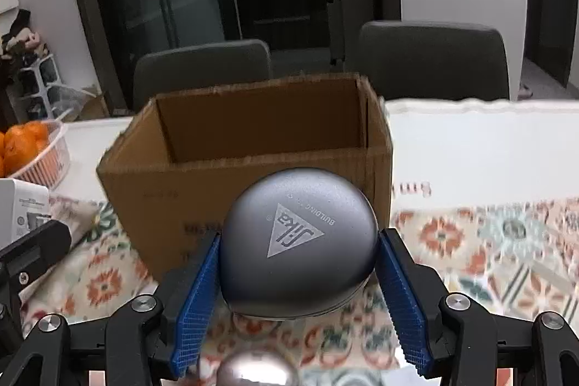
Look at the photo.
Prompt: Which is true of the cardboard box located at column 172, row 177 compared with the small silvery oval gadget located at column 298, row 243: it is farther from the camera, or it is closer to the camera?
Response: farther

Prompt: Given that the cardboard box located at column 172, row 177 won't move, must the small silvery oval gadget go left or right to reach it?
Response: left

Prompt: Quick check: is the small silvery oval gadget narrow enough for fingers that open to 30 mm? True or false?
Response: false

